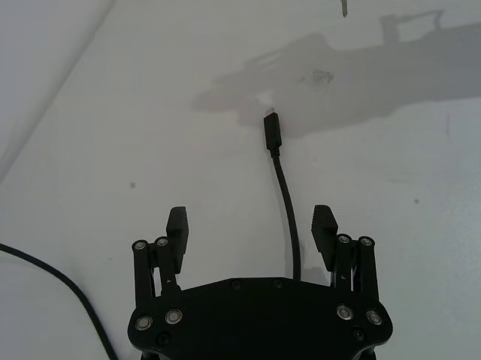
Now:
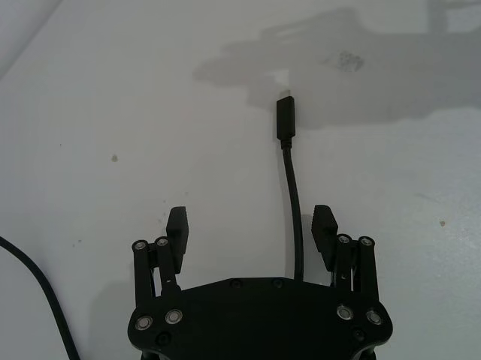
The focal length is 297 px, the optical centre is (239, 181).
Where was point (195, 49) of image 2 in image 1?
[191, 84]
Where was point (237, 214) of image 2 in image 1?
[241, 217]
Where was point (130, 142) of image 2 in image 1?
[144, 169]
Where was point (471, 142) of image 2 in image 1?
[431, 130]
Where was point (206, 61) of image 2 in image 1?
[201, 94]
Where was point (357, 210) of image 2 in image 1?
[341, 200]
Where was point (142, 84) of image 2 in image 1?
[150, 119]
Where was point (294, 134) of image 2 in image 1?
[280, 143]
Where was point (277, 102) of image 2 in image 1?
[264, 119]
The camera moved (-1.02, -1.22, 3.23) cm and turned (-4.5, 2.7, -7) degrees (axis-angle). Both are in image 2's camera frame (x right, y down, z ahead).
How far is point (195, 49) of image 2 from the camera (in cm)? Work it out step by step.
Same point in image 1: (191, 84)
Lens distortion: small
Without the rotation = (191, 84) rotated by (4.5, -2.7, 7) degrees = (189, 50)
Parallax in x = 189 - 195 = -6 px, too small to triangulate
Depth ~ 24.9 cm
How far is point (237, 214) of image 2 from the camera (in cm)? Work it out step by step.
Same point in image 1: (241, 217)
Lens distortion: small
Without the rotation = (241, 217) rotated by (4.5, -2.7, 7) degrees = (224, 193)
Parallax in y = 193 - 214 = -21 px
Pixels from centre = 193 - 181 = 12 px
Depth = (focal length * move down - pixels from centre * move ahead) / parallax = (297 * (-1.22) - 12 * 3.23) / (-21) = (-362.34 - 38.76) / (-21) = -401.1 / (-21) = 19.1 cm
